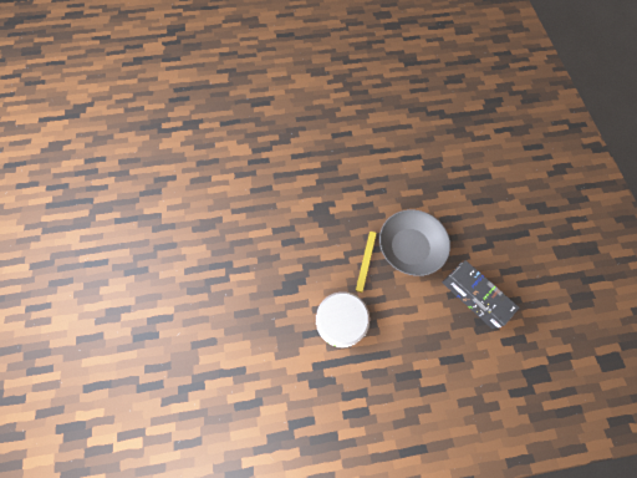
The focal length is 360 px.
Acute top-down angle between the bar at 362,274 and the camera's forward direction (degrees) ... 13
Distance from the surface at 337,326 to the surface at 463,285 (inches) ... 8.5
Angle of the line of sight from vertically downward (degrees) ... 21
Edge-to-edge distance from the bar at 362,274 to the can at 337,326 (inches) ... 0.5
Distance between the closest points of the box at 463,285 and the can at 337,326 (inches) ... 5.7
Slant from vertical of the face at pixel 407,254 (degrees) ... 90
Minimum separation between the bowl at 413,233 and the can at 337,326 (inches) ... 3.1
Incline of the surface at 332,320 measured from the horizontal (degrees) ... 0
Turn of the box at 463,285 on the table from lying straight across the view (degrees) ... 47
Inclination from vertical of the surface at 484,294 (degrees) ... 89
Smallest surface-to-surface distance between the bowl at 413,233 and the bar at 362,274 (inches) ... 0.7
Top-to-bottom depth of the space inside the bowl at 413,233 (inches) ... 1.0
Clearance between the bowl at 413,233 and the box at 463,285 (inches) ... 0.8
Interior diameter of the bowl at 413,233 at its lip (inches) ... 4.7
